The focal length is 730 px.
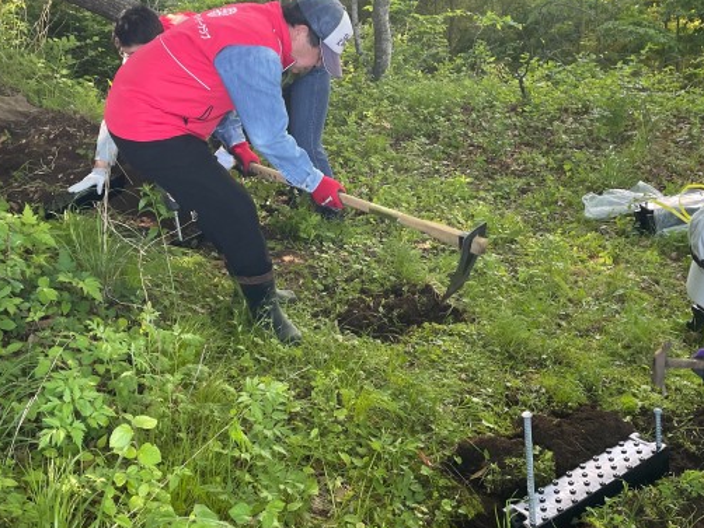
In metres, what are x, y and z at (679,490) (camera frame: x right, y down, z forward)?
(1.28, 0.88, 2.88)

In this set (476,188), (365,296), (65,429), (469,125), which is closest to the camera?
(65,429)

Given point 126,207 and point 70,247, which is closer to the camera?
point 70,247

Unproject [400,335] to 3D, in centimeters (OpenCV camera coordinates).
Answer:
(26, 37, 386)

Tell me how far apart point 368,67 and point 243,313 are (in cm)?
574

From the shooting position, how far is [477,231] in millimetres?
3654

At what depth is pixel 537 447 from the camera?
3.05 meters

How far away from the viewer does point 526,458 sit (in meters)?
2.67

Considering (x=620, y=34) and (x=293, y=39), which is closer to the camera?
(x=293, y=39)

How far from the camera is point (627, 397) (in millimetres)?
3390

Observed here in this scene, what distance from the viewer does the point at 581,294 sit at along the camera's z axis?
4369 mm

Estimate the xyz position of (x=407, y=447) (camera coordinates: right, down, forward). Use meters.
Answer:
(0.21, 0.70, 2.84)

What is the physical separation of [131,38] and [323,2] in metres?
1.63

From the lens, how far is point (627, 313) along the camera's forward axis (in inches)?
163

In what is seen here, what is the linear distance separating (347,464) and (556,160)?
14.6ft

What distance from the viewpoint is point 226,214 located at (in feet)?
11.1

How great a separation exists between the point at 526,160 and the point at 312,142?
2451 millimetres

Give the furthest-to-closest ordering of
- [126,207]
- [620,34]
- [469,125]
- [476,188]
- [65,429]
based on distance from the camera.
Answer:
[620,34]
[469,125]
[476,188]
[126,207]
[65,429]

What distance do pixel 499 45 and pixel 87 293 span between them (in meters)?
11.5

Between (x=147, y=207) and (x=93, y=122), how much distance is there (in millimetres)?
1464

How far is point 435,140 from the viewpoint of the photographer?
6.89 meters

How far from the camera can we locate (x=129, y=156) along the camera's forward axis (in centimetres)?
345

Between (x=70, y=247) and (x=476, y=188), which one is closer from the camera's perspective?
(x=70, y=247)
